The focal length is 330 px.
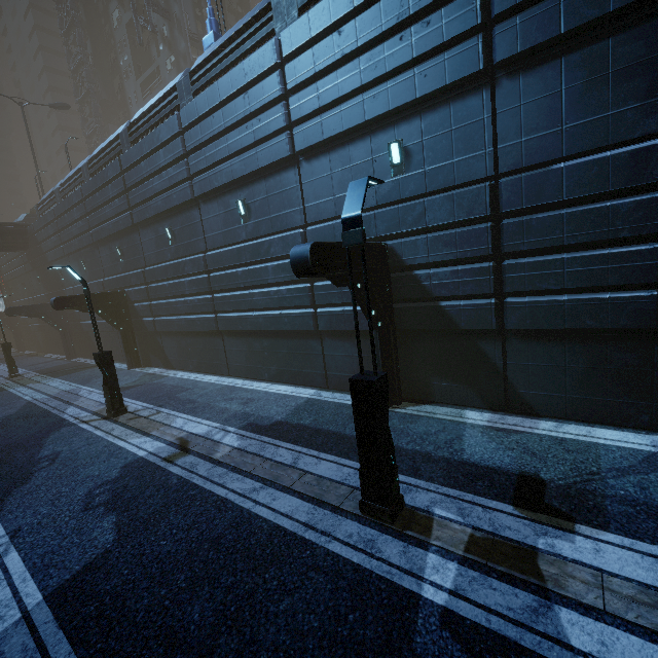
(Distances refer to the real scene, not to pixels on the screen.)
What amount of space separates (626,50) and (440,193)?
4.00 meters

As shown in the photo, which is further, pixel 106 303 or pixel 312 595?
pixel 106 303

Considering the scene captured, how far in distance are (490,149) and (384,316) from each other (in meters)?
4.83

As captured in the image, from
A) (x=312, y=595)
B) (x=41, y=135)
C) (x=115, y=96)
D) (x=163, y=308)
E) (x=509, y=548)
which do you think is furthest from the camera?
(x=41, y=135)

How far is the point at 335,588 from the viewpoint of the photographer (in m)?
4.49

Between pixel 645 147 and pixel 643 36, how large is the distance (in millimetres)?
1994

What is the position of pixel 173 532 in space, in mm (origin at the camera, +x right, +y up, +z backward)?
(-2822, -3679, -5961)

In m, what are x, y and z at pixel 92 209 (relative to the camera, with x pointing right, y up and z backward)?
(-15.03, 7.59, -20.86)

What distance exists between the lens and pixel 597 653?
3416 mm

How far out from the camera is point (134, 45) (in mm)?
39500

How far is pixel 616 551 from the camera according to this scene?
4.51m

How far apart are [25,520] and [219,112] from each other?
13687mm

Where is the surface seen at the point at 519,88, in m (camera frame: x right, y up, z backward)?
(4.22, 5.32, -7.29)

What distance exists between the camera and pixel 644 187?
20.9ft

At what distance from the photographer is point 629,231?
6.55 metres

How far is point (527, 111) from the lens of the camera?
728 centimetres

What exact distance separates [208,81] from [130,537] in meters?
15.7

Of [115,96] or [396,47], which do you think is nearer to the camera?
[396,47]

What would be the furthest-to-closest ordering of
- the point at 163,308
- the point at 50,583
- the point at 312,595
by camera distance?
the point at 163,308, the point at 50,583, the point at 312,595

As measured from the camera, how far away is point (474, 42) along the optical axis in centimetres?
743

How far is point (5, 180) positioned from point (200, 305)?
91.9 metres

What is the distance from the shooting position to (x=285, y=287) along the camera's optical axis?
12.4 meters

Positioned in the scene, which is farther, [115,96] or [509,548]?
[115,96]
